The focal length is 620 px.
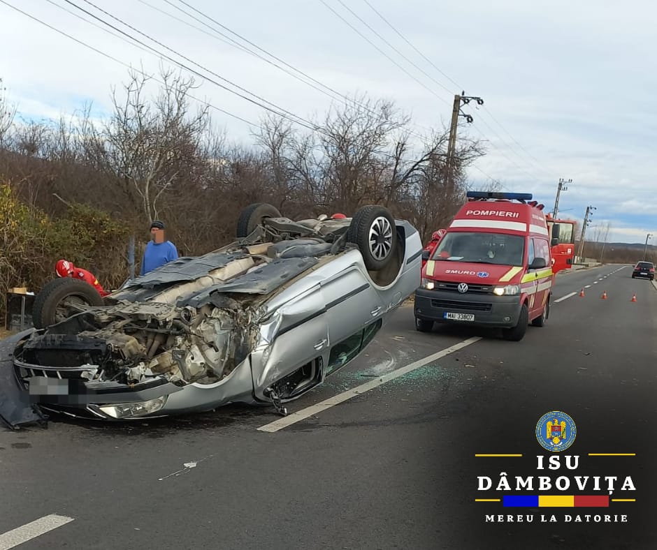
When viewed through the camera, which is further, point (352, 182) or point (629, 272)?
point (629, 272)

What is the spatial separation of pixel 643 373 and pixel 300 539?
6.74m

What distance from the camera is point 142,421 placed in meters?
5.20

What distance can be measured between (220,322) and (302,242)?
1.88 metres

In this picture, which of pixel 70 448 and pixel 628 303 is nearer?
pixel 70 448

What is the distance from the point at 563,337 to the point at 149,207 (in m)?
11.8

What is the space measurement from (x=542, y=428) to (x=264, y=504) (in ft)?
9.74

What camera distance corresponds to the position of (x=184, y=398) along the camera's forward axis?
479 cm

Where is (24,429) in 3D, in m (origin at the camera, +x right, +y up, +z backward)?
(-2.38, -1.21, -4.87)

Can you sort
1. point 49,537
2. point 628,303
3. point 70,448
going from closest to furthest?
point 49,537, point 70,448, point 628,303

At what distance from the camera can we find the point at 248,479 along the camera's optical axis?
412 cm

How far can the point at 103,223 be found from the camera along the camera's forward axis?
1162 cm

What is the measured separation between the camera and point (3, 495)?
3.69 metres

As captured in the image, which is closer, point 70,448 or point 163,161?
point 70,448

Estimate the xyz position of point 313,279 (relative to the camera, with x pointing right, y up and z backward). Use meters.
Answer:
(-0.14, -0.04, -5.65)

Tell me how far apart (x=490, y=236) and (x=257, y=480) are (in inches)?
330

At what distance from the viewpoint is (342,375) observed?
7.38 metres

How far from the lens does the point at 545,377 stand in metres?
7.81

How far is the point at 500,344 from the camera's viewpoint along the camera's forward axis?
10.3m

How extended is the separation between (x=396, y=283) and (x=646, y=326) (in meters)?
10.1

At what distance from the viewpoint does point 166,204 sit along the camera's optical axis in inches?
735

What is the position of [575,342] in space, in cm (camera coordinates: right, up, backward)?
(439, -120, -1105)

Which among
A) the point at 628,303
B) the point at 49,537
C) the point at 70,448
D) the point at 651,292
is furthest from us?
the point at 651,292
